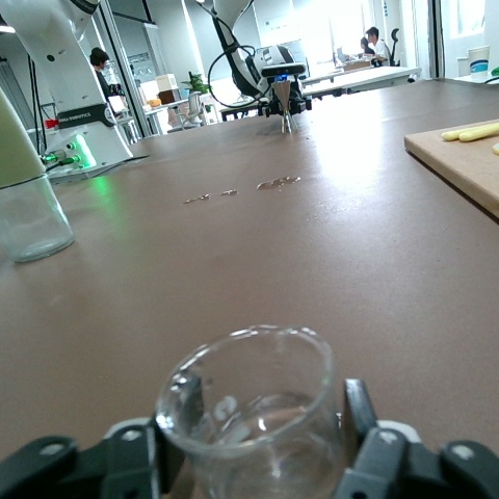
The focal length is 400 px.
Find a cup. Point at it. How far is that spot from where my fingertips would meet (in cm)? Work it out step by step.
Where the fingertips would meet: at (272, 397), depth ≈ 16.4 cm
Cup: at (246, 404), depth ≈ 15.3 cm
Ahead = object depth − fingertip depth = 15.3 − 16.4 = -1.1 cm
Right of the fingertips ≈ -0.9 cm
Down from the fingertips ≈ -0.1 cm
Straight-line distance = √(ahead² + right² + down²) = √((-1.1)² + (-0.9)² + (-0.1)²) = 1.4 cm
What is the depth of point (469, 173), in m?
0.368
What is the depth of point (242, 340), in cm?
15.3
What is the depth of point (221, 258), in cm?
34.7
